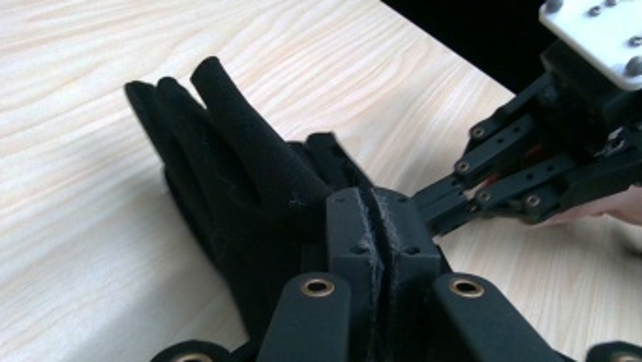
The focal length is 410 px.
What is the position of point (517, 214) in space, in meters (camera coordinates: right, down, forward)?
(0.098, 0.017, 0.201)

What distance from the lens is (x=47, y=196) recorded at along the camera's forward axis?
0.179m

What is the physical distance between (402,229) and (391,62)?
0.306 meters

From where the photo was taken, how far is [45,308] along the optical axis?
15.2 cm

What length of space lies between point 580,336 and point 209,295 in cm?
21.9

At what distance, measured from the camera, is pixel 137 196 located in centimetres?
19.5

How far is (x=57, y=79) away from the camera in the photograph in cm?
22.2

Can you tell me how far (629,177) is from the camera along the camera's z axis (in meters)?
0.182

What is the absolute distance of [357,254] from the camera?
82mm

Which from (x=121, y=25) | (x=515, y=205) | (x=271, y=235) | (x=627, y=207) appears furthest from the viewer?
(x=121, y=25)

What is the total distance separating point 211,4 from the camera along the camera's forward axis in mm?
321

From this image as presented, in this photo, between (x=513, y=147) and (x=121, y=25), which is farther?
(x=121, y=25)

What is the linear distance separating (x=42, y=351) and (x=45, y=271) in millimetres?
32

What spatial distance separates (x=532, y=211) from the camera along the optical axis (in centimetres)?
19.1

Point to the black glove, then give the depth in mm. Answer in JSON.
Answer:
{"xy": [235, 181], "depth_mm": 147}

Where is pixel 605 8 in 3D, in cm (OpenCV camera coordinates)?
(11.3, -6.9, 16.1)

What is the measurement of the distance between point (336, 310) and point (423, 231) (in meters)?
0.031

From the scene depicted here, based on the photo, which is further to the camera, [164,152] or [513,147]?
[513,147]
